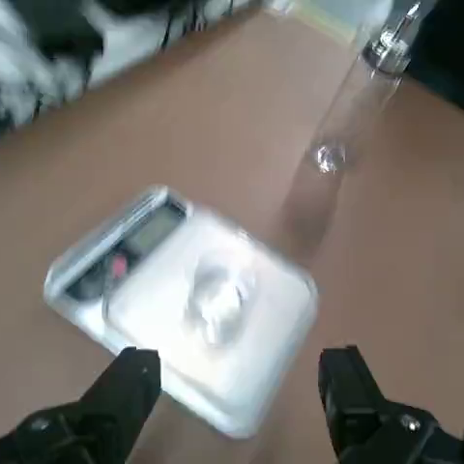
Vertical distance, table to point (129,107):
0 millimeters
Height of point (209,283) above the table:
33 millimeters
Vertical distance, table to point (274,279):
35 millimeters
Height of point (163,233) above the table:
21 millimeters
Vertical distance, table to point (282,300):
34 millimeters
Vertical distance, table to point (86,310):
22 millimeters
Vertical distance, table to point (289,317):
34 millimeters
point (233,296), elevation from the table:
33 millimeters
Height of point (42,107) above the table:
0 millimeters
